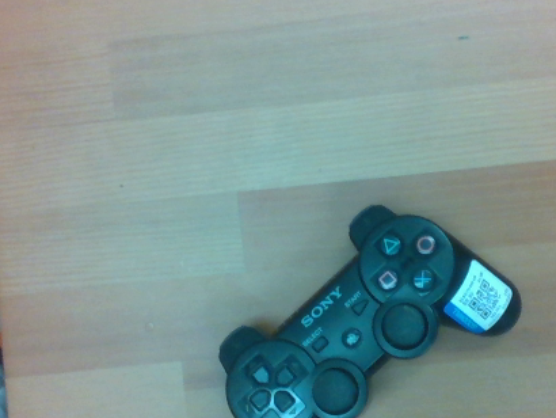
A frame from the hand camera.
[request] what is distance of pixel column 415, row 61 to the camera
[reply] ~43.1 centimeters
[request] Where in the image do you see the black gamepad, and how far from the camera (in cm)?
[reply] column 361, row 345, 38.7 centimeters
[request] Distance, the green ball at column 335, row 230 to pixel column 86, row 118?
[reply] I can't spot any green ball.
